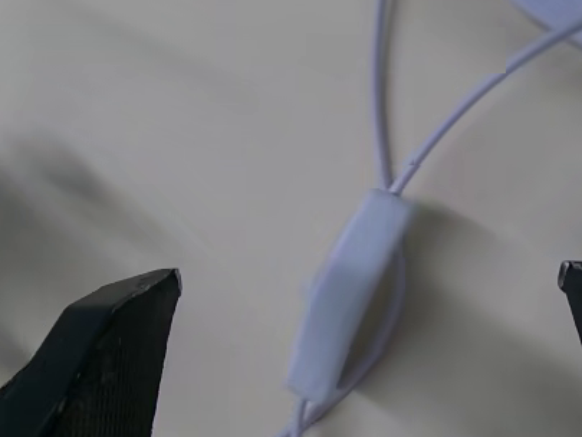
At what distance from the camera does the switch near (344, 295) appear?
Approximately 146 mm
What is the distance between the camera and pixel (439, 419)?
Approximately 148 mm
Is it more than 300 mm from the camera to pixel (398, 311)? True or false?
False
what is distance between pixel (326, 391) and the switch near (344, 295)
Approximately 27 mm
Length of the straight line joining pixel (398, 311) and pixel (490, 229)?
Approximately 34 mm
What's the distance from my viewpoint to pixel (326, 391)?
Approximately 150 mm
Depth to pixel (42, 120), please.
Approximately 274 mm
